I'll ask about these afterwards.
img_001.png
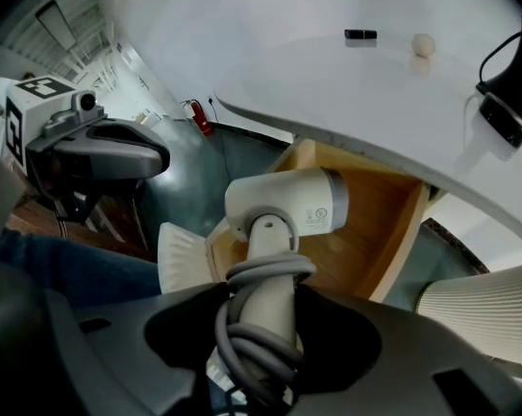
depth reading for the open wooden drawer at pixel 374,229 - 23cm.
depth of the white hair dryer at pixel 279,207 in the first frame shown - 12cm.
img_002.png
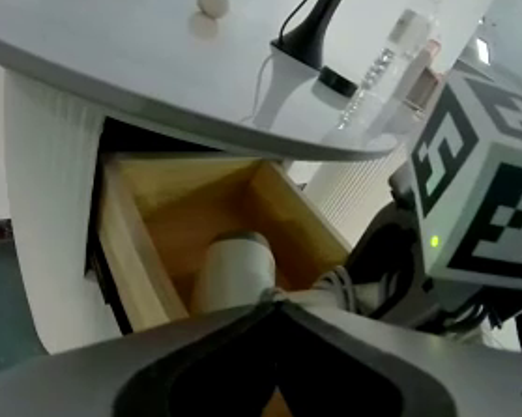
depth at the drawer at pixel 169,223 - 36cm.
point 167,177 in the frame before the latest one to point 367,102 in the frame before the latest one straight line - 209cm.
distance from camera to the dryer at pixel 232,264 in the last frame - 24cm.
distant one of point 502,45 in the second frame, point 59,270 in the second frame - Point 502,45 in the second frame.
